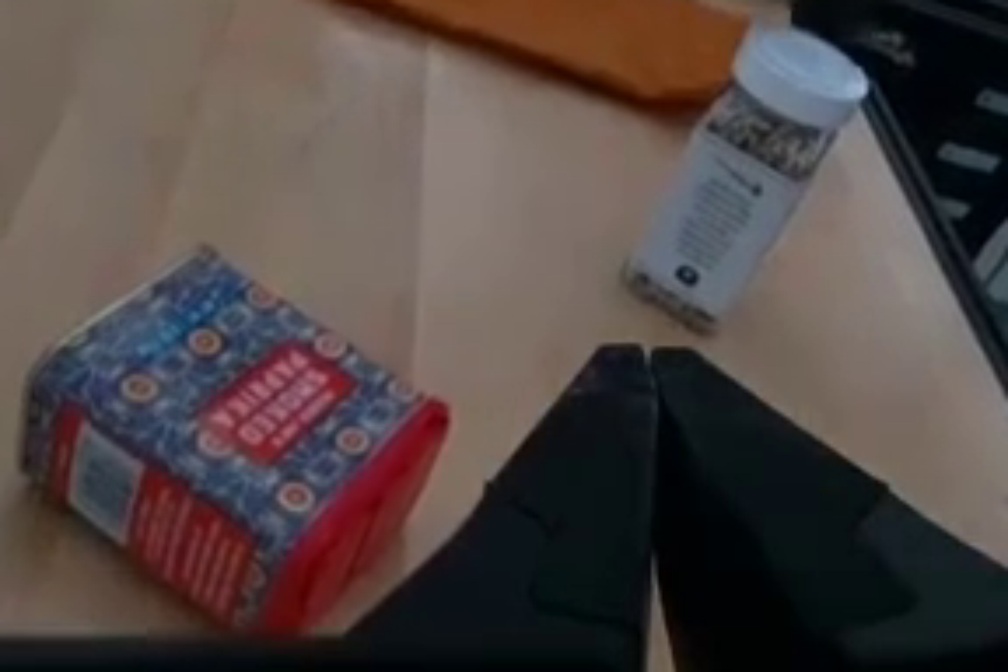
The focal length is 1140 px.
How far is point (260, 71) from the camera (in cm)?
45.4
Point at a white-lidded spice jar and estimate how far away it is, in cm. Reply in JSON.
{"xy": [785, 110], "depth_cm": 37.2}
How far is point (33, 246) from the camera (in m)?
0.343
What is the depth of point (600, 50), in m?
0.549
